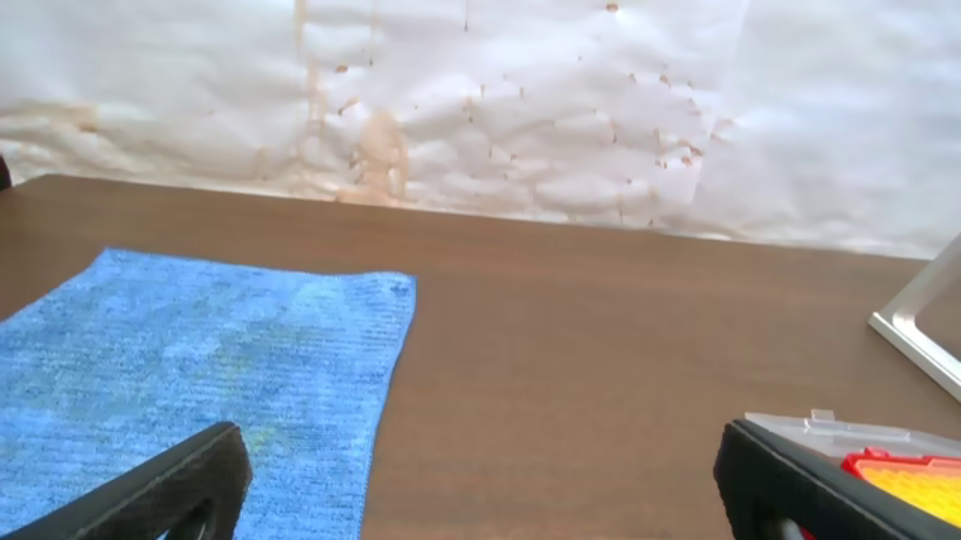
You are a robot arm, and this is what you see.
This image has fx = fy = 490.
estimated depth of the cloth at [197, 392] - 0.32 m
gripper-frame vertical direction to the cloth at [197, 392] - down
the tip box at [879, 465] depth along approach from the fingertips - 0.14 m
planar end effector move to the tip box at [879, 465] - 0.22 m right, then 0.14 m down
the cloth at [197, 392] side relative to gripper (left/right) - left
